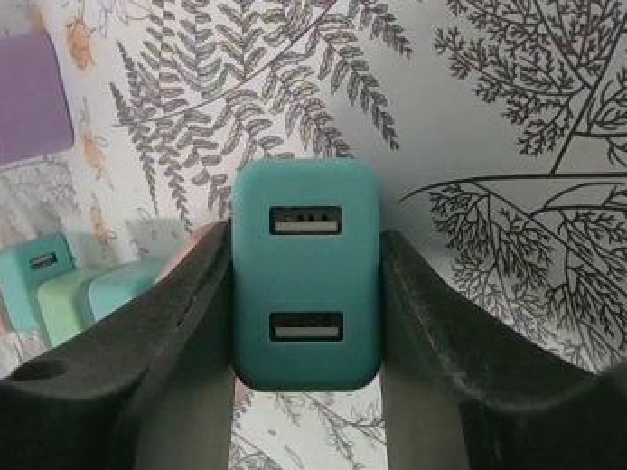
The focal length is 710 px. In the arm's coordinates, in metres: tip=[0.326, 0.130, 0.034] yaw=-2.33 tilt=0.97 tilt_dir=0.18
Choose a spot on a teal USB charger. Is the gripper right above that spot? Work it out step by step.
Teal USB charger: pixel (306, 235)
Spot straight below the gripper: (382, 213)
Error right in the image ≈ 0.019 m (measured parallel to the ground, though from here the point appears left of the landing spot)
Error up in the image ≈ 0.014 m (measured parallel to the ground, though from here the point appears below the landing spot)
Image right, in the arm's axes = (cos(yaw), sin(yaw)) = (cos(-2.33), sin(-2.33)) = (-0.688, -0.725)
Image up, in the arm's axes = (-sin(yaw), cos(yaw)) = (0.725, -0.688)
Move = error right × image right + error up × image up = 0.019 × (-0.688, -0.725) + 0.014 × (0.725, -0.688) = (-0.003, -0.023) m
Goal = tip + move = (0.326, 0.130) + (-0.003, -0.023) = (0.323, 0.107) m
Length of the move = √((-0.003)² + (-0.023)²) = 0.023 m
Lined up (within 0.02 m)? 0.023 ≥ 0.02, so no
